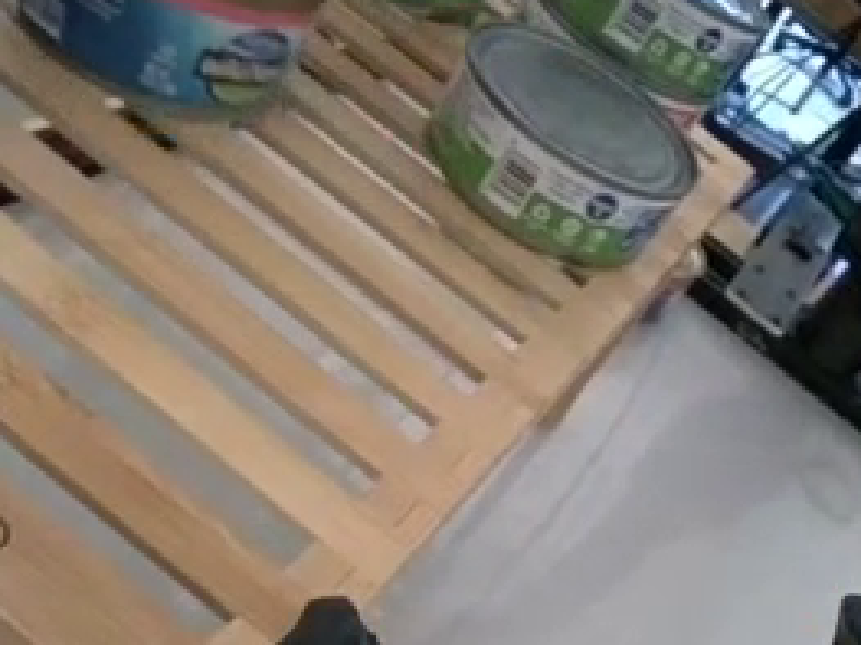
For the can at (561, 152), is its width over 20 cm? Yes or no? -> No
What distance is the can at (561, 152) from the camera at? -> 30.9 cm
